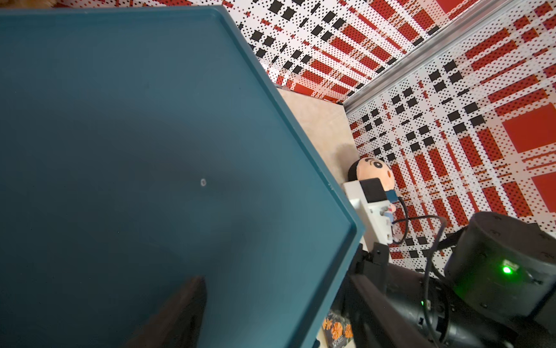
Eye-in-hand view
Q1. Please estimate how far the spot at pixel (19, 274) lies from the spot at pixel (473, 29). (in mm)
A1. 748 mm

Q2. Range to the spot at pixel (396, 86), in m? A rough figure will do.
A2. About 0.62 m from the camera.

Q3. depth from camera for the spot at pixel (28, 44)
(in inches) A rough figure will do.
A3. Its depth is about 4 in.

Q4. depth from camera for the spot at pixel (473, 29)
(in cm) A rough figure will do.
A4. Maybe 48 cm.

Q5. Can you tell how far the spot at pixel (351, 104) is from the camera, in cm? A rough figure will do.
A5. Roughly 71 cm.

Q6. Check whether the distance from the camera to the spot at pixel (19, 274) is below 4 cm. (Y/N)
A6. N

